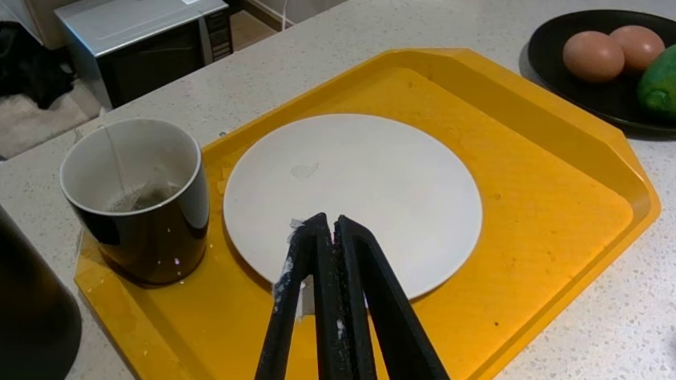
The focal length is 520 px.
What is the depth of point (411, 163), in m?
0.447
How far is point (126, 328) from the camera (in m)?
0.342
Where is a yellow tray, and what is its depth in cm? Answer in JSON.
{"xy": [565, 188], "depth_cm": 44.3}
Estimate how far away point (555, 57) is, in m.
0.534
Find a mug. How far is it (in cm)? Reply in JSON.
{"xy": [131, 175], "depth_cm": 37.3}
